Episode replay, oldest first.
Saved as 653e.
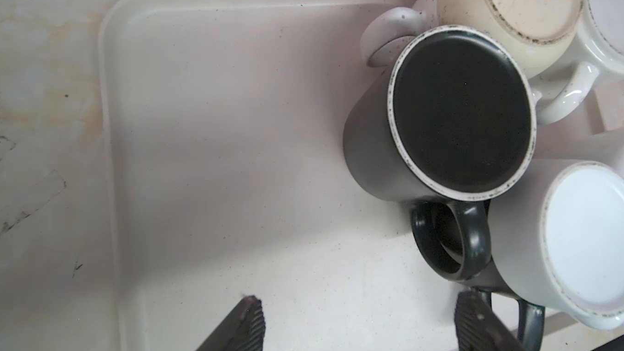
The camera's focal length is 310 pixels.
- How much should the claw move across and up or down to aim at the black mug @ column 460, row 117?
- Right by 0.051 metres / up by 0.031 metres.
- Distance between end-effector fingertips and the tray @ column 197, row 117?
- 0.166 metres.
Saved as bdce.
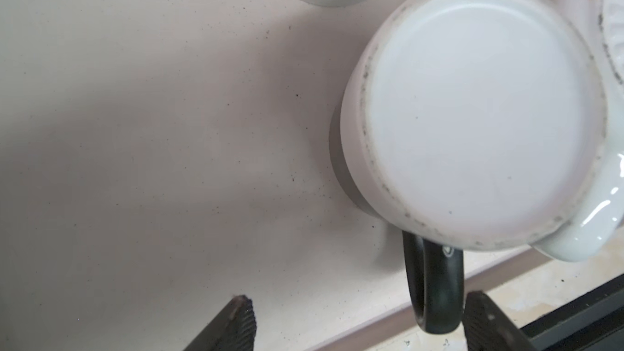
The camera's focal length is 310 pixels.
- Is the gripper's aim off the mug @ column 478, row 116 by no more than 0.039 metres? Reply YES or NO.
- NO.
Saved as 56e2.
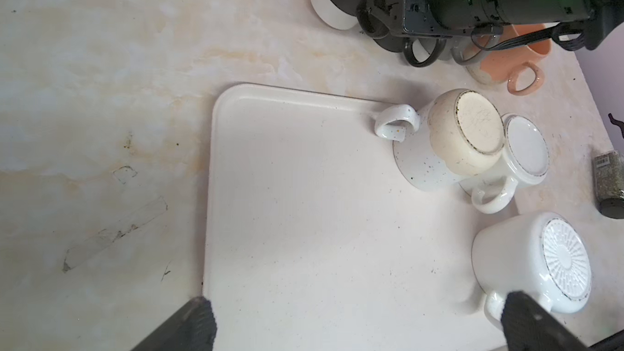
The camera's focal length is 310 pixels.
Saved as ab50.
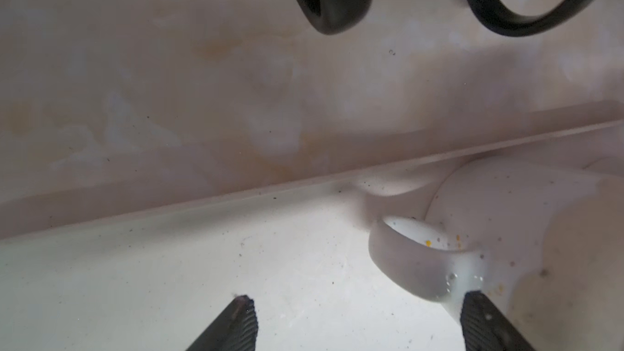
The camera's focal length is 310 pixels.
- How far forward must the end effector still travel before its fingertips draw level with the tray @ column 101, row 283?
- 0.031 metres.
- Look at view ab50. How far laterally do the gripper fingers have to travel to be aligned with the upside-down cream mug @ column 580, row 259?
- Right by 0.068 metres.
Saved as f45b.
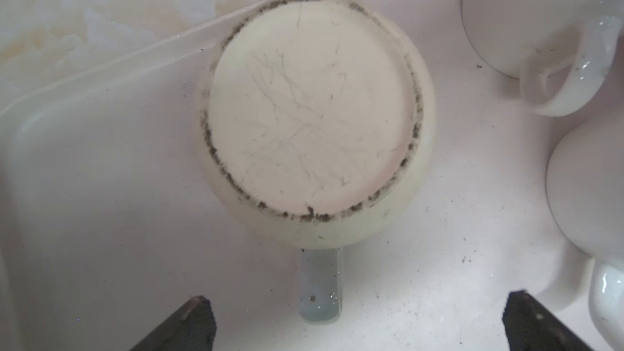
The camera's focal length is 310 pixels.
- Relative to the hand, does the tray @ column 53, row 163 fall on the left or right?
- Left.
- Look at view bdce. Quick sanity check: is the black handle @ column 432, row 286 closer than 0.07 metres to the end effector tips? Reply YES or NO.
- YES.
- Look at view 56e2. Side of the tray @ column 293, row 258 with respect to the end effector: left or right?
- Left.
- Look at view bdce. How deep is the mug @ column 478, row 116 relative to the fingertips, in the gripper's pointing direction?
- 0.013 metres.
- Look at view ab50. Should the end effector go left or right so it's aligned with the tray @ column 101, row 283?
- Left.
